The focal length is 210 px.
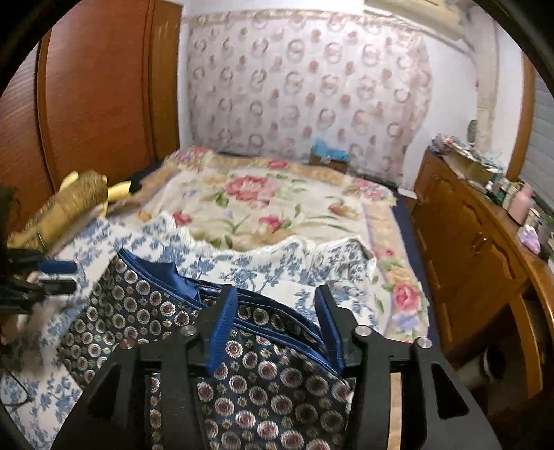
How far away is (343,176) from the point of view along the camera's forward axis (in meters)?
1.21

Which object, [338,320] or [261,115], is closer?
[338,320]

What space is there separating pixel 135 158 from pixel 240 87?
1153 millimetres

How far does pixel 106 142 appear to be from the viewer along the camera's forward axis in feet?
2.50

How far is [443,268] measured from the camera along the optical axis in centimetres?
104.1

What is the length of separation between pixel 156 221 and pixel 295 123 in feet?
4.86

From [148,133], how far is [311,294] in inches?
52.37

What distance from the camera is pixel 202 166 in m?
1.18

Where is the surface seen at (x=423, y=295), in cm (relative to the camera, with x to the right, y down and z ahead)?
(52.2, 20.8, 59.9)

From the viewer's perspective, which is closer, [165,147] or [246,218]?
[246,218]

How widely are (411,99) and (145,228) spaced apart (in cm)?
200.1

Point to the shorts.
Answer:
(263, 384)

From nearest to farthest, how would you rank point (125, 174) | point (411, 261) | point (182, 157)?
point (411, 261)
point (125, 174)
point (182, 157)

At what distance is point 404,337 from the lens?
48.1cm

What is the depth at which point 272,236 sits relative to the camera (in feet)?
2.48

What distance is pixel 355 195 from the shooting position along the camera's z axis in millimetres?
1075

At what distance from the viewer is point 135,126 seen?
91.6cm

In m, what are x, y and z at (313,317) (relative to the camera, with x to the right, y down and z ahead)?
(0.046, 0.099, 0.243)
